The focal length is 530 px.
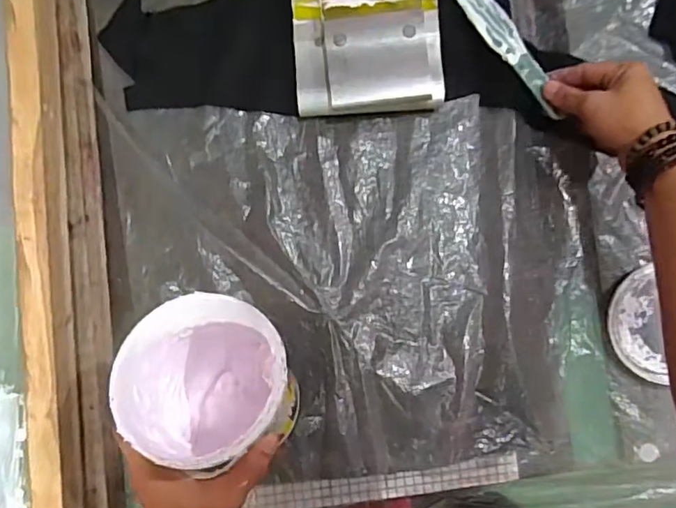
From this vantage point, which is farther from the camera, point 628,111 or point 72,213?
point 72,213

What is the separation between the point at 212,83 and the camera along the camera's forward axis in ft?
1.969

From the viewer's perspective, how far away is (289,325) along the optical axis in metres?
0.579

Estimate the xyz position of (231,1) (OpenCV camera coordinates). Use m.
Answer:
(-0.109, -0.262, 0.586)

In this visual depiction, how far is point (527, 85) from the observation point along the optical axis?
54.6 cm

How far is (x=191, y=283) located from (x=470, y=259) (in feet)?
0.982

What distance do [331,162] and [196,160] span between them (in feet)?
0.470

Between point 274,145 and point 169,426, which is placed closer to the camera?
point 169,426

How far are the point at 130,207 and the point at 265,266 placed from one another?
158 millimetres

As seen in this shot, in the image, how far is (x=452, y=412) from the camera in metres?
0.550

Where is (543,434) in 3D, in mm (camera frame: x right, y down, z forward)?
(220, 192, 545)

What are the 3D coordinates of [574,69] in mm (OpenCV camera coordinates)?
(234, -181, 522)

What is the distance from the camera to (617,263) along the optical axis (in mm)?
562

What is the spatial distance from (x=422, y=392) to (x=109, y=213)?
1.277 ft

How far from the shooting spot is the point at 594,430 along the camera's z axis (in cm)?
54.9

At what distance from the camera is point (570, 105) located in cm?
50.8

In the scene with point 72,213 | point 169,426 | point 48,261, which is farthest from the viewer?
point 72,213

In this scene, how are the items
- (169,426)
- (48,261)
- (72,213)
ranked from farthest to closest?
(72,213) > (48,261) > (169,426)

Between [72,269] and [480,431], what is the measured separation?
446 mm

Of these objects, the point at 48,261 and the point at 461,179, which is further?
the point at 461,179

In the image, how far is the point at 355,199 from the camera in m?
0.582

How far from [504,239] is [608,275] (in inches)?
4.88

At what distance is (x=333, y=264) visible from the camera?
57.8 cm
